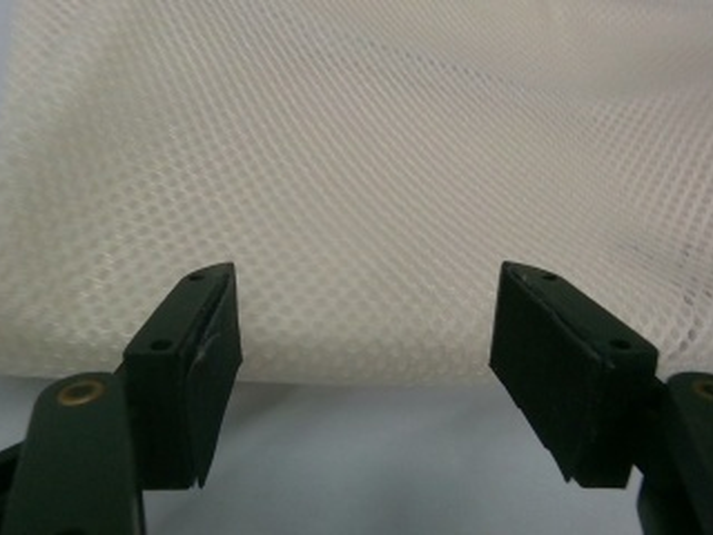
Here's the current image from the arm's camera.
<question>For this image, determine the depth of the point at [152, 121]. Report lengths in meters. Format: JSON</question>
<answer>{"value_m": 0.167}</answer>
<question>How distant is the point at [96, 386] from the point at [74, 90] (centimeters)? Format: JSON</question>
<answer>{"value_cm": 13.7}</answer>
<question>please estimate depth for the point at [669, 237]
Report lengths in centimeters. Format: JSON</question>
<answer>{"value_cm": 19.0}</answer>
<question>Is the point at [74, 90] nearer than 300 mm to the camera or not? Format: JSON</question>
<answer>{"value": true}</answer>
